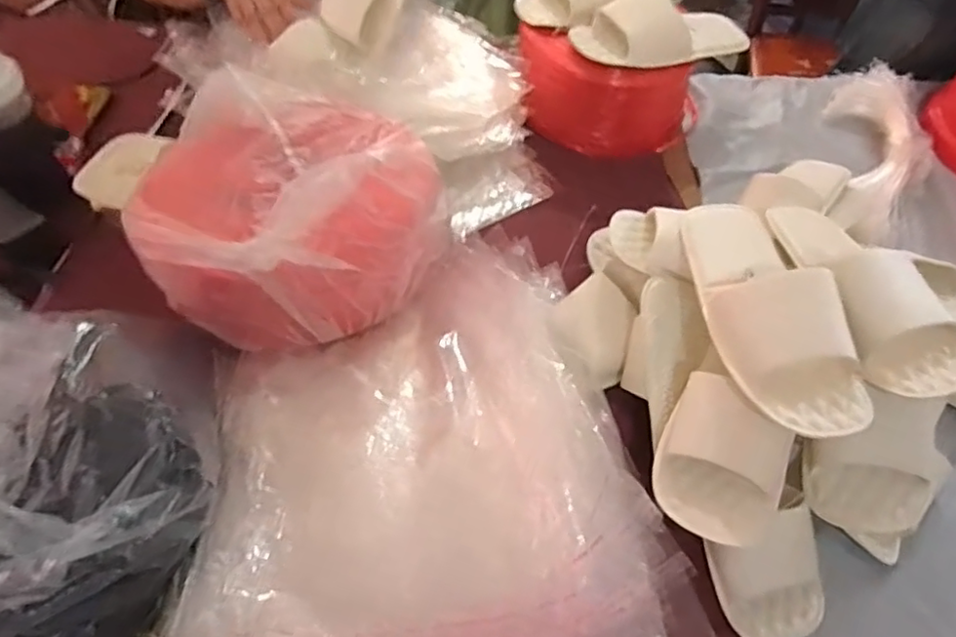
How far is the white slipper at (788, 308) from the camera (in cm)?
56.1
